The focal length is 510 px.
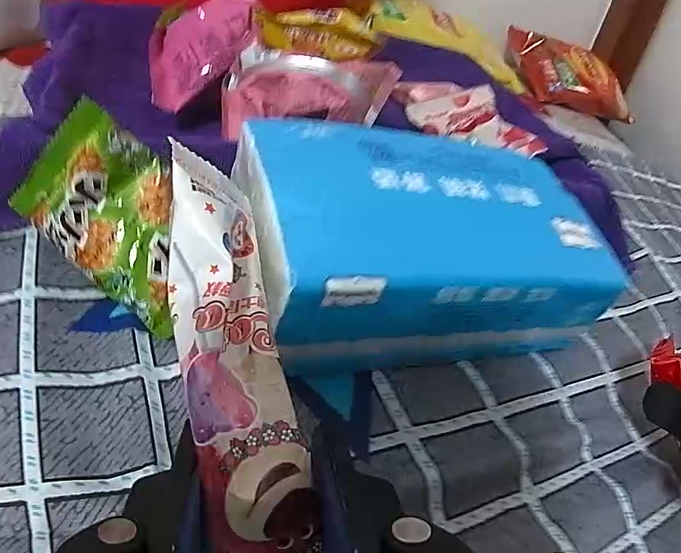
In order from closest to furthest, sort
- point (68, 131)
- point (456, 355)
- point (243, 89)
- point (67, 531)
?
point (67, 531), point (68, 131), point (456, 355), point (243, 89)

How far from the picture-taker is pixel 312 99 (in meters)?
0.23

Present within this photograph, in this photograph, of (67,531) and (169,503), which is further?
(67,531)

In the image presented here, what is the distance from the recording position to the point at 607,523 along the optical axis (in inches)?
6.52

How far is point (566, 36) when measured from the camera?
620mm

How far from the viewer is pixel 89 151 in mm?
151

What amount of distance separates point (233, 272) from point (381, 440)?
0.09 metres

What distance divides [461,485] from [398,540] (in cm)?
10.2

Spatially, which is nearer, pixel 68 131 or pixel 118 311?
pixel 68 131

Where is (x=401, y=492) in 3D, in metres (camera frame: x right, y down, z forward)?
(0.022, 0.071, 0.156)

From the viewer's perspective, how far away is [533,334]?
0.674ft

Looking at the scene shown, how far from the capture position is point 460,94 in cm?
32.7

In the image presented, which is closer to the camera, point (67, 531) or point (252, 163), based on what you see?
point (67, 531)

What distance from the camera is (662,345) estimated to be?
201mm

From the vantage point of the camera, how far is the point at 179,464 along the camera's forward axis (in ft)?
0.29

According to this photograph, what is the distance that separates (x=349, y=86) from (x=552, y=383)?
6.57 inches

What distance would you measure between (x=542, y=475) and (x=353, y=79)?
0.20 m

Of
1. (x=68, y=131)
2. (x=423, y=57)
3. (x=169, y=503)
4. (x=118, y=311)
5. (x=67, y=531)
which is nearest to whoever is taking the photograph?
(x=169, y=503)

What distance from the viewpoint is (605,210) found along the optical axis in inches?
11.67

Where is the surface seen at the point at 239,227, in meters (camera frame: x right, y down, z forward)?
(-0.023, -0.012, 0.117)

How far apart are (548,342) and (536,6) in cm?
55.4

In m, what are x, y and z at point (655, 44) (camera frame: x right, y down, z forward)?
(0.476, -0.341, 0.581)

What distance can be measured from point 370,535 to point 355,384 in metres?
0.10
